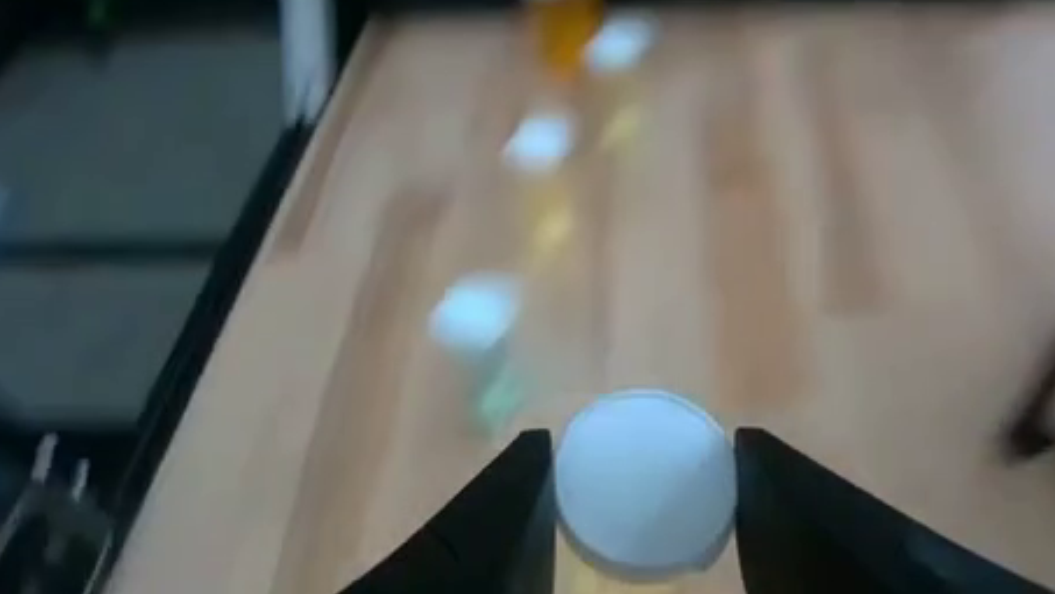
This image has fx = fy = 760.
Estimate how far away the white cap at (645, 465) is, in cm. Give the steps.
Actual size ≈ 2.6 cm
Edge pixels: (645, 390), (645, 578)
Apparent size = 578 - 390 = 188 px
Depth = focal length × actual size / apparent size = 760 × 2.6 / 188 = 10.5 cm
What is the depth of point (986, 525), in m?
0.272
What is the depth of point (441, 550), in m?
0.069
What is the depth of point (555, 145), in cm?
34.2
